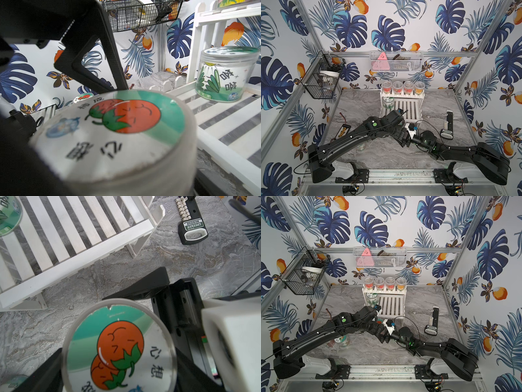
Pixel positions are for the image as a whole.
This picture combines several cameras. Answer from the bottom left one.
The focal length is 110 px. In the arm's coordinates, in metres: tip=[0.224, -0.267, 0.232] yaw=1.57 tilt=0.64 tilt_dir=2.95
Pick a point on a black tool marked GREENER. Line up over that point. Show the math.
Black tool marked GREENER: pixel (193, 229)
Going straight down, the gripper lands at: (118, 354)
Gap right in the picture ~ 0.278 m
Gap up in the picture ~ 0.279 m
Picture right, in the arm's axes = (cos(yaw), sin(yaw)) = (cos(1.57), sin(1.57)) = (0.001, 1.000)
Picture up, in the arm's axes = (-sin(yaw), cos(yaw)) = (-1.000, 0.001)
Move = gap right * picture right + gap up * picture up = 0.278 * (0.001, 1.000) + 0.279 * (-1.000, 0.001) = (-0.279, 0.278) m
Goal = tip + move = (0.224, -0.267) + (-0.279, 0.278) = (-0.055, 0.011) m
Distance to move = sqrt((-0.279)**2 + 0.278**2) = 0.394 m
Lined up already (within 0.02 m)? 0.394 >= 0.02, so no
